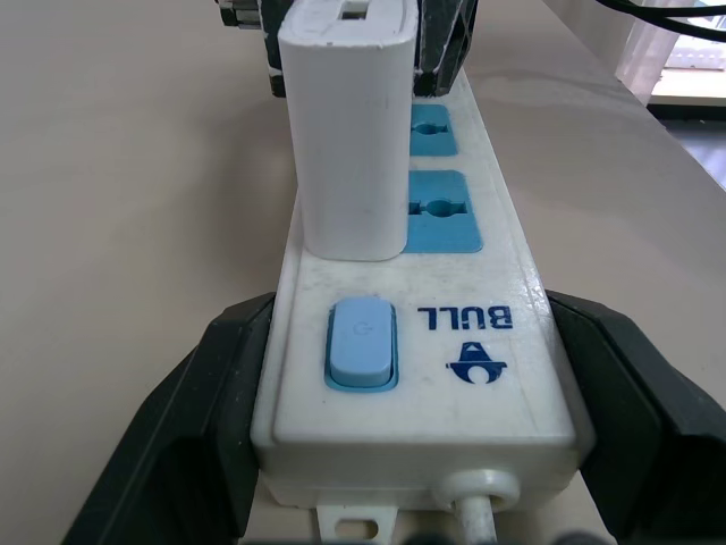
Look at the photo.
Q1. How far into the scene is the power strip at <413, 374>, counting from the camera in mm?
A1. Looks like 79 mm.

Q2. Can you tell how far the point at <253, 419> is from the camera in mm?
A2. Approximately 72 mm.

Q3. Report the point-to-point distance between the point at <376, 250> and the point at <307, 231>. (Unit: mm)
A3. 15 mm

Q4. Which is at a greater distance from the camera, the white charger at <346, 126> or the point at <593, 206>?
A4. Farther: the point at <593, 206>

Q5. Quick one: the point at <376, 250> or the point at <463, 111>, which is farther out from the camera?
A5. Farther: the point at <463, 111>

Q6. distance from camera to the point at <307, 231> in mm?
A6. 96 mm.

